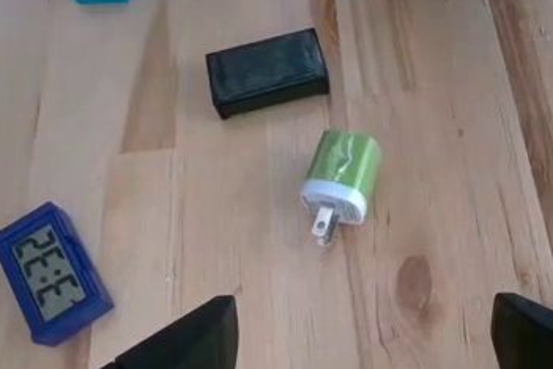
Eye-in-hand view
Q1. Could a parallel gripper set to 0.074 metres close around the blue clock? (yes/no)
A1. Yes.

Q2. Need to know how long the black block at column 270, row 73 is before moving on. Use a full sentence.
A2. The estimated length of the black block at column 270, row 73 is 0.061 metres.

